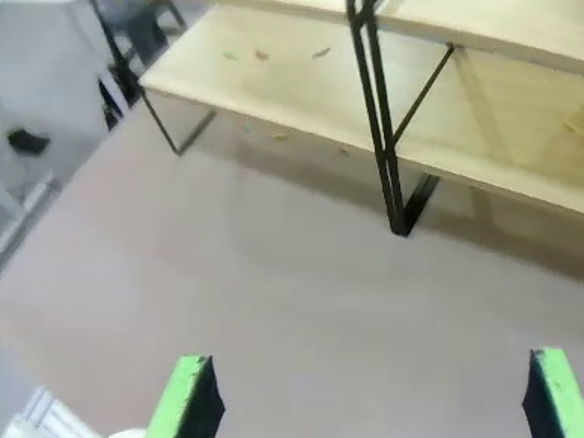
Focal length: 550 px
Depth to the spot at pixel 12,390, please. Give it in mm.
The spot at pixel 12,390 sits about 1843mm away.
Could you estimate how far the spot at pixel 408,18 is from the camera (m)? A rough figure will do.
Its depth is about 0.41m.
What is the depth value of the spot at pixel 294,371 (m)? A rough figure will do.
About 0.64m.
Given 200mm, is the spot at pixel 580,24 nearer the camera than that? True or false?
false
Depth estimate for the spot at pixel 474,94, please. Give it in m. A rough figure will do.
It's about 0.59m away.
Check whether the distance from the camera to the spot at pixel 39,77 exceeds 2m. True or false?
true
